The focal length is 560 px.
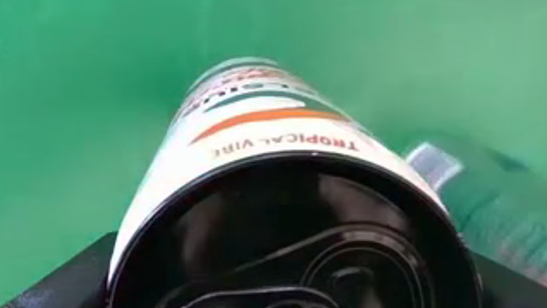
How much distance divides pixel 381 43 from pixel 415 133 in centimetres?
4.5

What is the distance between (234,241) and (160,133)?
0.177 m

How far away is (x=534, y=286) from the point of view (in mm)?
86

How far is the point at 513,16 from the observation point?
25.8 cm

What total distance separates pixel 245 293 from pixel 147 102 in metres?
0.180

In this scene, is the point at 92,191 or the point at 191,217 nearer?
the point at 191,217

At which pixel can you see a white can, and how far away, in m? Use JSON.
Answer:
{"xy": [265, 198], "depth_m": 0.080}

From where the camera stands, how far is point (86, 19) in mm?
235

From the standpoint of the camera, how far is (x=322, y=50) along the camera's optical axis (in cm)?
25.1

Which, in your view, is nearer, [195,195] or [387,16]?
[195,195]

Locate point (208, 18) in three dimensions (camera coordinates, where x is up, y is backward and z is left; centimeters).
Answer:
(5.9, -24.2, 2.9)

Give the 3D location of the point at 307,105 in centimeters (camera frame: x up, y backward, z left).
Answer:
(0.9, -10.7, -0.6)

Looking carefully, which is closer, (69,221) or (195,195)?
(195,195)

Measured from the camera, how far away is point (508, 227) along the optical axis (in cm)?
17.9

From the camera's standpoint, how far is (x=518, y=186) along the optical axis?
0.198m

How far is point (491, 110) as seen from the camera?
0.266m

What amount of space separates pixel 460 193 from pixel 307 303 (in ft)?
0.480

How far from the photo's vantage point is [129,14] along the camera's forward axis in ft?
0.778
